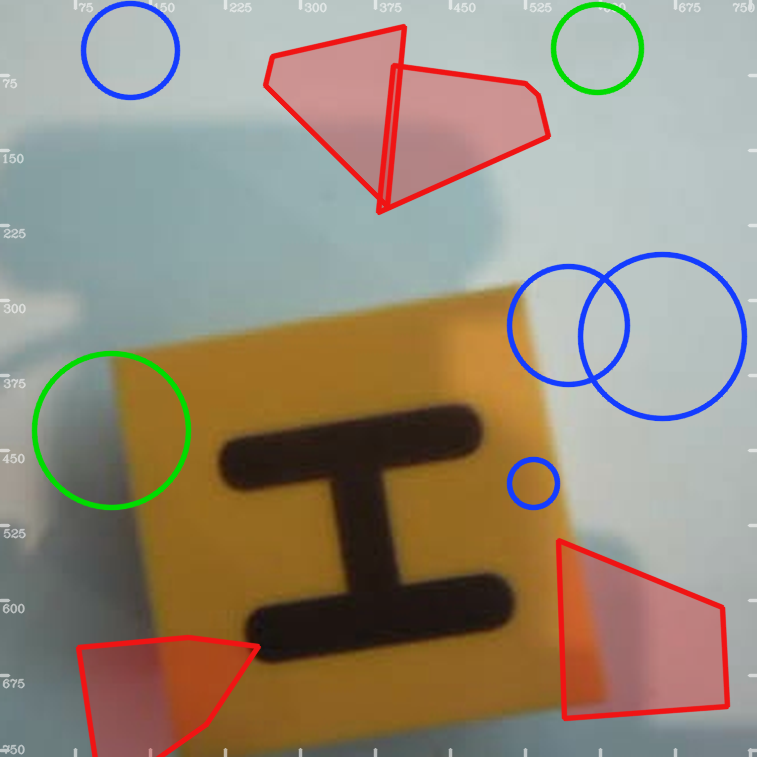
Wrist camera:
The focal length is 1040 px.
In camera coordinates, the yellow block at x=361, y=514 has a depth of 121 millimeters.
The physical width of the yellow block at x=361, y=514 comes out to 49 millimeters.
